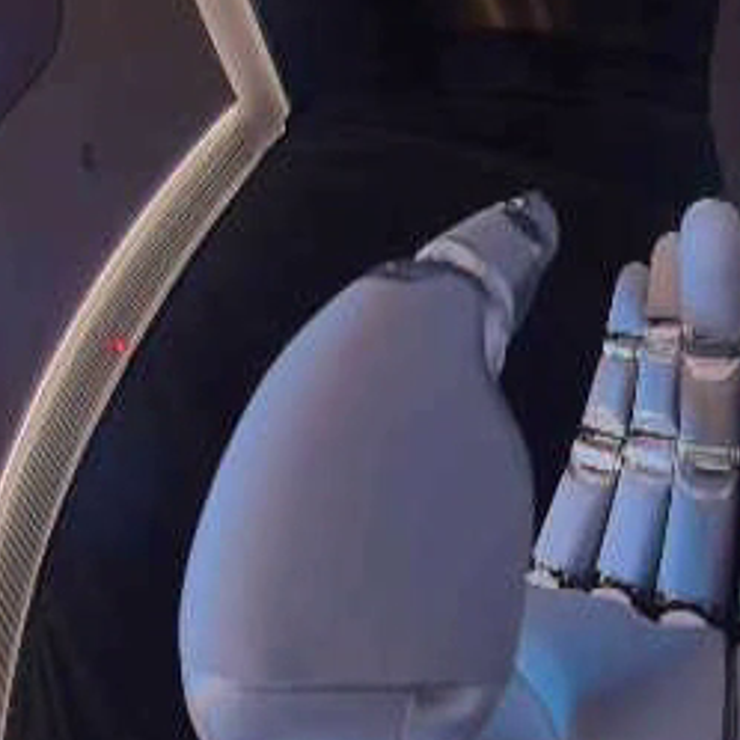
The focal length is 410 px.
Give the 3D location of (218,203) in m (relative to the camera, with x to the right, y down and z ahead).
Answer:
(-0.516, -0.419, 1.293)

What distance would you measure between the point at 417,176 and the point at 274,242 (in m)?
0.423

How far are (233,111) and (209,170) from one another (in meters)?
0.168

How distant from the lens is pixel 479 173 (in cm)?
93.1

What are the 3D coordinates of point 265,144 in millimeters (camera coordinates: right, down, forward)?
(-382, -595, 1318)

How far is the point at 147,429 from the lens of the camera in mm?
1095

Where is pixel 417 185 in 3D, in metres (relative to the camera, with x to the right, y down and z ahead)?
(0.108, -0.376, 0.995)

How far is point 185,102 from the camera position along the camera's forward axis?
1.127 meters

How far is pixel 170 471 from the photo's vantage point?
3.354ft

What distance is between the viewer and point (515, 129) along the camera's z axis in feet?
3.051

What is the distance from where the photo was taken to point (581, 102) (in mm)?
875

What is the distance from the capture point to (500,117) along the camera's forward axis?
0.945 m

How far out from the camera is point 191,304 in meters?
1.195

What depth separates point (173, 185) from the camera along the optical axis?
1197 mm
